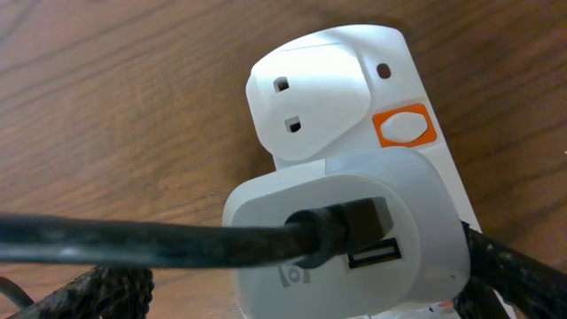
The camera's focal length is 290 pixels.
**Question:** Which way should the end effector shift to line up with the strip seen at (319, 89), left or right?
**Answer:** Right.

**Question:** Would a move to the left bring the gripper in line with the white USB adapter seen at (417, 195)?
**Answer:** No.

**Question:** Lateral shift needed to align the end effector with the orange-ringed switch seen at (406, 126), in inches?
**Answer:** Right: 1.8 inches.

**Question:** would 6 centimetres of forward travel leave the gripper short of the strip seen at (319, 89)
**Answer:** No.

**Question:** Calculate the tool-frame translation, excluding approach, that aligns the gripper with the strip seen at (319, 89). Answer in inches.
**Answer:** Right: 0.6 inches; up: 1.9 inches.

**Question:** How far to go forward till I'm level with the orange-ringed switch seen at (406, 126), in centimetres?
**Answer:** 3.0 centimetres.

